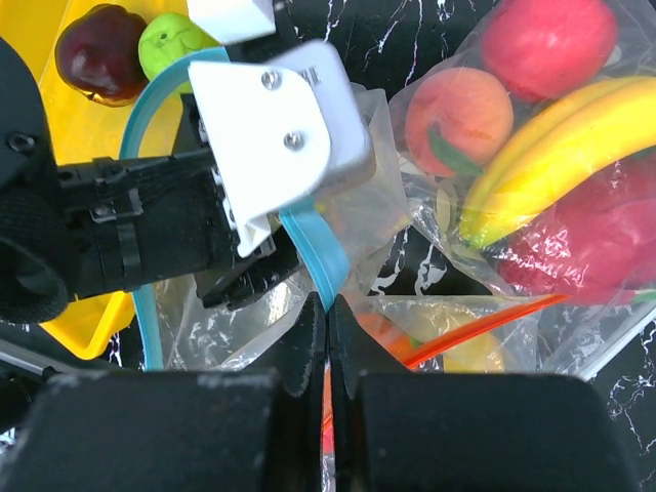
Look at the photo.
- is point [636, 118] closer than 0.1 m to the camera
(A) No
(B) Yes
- A
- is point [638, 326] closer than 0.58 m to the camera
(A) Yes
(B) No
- A
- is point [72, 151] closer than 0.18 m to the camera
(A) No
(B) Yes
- A
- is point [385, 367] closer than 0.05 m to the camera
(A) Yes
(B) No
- B
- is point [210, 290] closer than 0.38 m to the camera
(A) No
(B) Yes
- B
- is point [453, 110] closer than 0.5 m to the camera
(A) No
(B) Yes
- B
